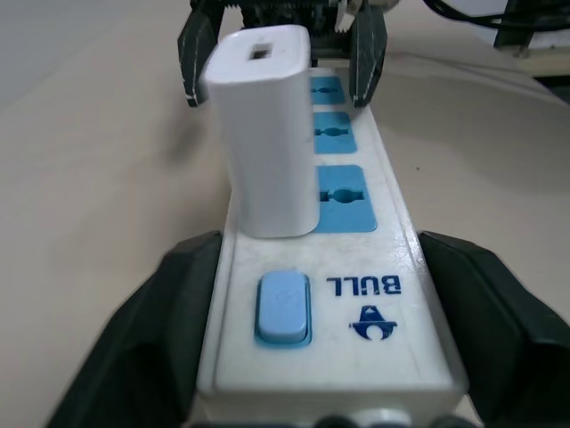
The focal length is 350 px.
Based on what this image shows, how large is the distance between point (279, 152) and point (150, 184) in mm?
121

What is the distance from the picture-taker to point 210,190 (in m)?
0.175

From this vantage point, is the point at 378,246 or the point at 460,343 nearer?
the point at 460,343

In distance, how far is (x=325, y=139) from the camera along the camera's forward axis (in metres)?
0.136

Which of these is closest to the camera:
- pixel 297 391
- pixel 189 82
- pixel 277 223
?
pixel 297 391

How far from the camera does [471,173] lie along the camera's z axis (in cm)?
17.8

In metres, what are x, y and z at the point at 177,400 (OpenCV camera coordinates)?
(-0.021, 0.036, 0.067)

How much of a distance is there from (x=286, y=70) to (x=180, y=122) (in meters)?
0.169

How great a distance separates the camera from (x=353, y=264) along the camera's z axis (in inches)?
3.61

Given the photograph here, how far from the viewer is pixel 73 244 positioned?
5.99 inches

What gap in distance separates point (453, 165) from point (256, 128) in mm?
142

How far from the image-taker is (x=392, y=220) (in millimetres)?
104

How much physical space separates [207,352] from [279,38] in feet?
0.252

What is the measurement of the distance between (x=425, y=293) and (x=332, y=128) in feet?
0.262

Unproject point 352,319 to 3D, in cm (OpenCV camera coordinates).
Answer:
(1.5, 2.4, 8.0)

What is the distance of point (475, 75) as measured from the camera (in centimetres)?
26.3

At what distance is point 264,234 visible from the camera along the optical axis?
0.097 meters

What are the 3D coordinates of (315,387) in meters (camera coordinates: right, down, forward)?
(0.006, 0.034, 0.070)

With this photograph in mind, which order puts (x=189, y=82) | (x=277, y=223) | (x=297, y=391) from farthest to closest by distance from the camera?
1. (x=189, y=82)
2. (x=277, y=223)
3. (x=297, y=391)

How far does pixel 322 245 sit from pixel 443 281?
32 mm

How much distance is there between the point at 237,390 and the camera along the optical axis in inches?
2.78

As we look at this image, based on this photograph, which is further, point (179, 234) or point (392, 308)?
point (179, 234)

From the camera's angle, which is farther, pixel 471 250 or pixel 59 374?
pixel 59 374
